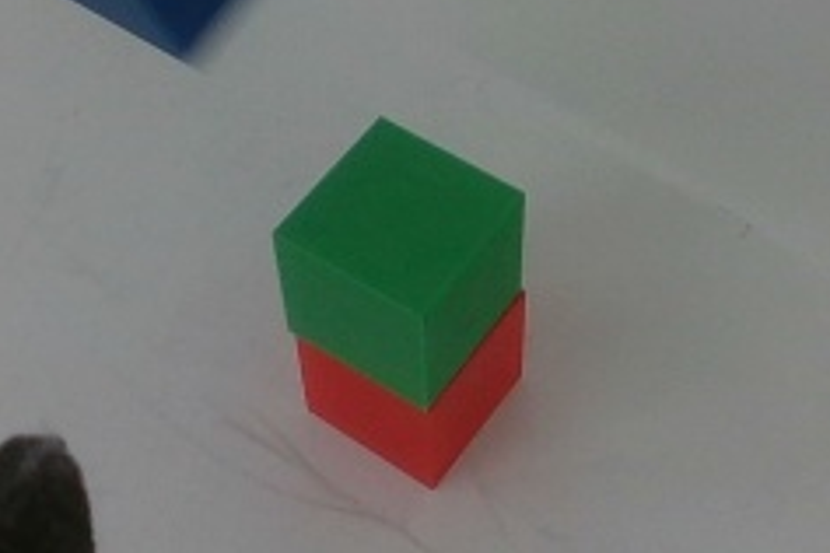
For my lab report, what is the width of the green cube, in centimetres? Digits only.
6.6
